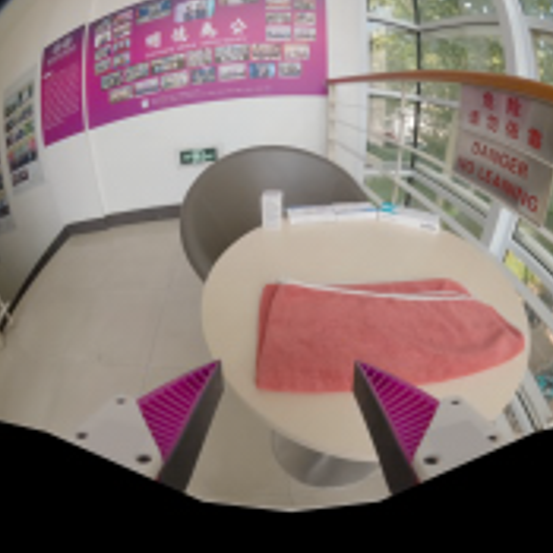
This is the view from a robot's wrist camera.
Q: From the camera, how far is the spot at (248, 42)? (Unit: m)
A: 1.61 metres
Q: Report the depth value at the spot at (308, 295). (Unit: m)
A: 0.39 metres
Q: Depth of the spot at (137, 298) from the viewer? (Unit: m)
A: 1.59 metres
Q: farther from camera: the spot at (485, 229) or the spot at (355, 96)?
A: the spot at (355, 96)
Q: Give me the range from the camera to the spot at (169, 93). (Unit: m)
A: 1.81 metres
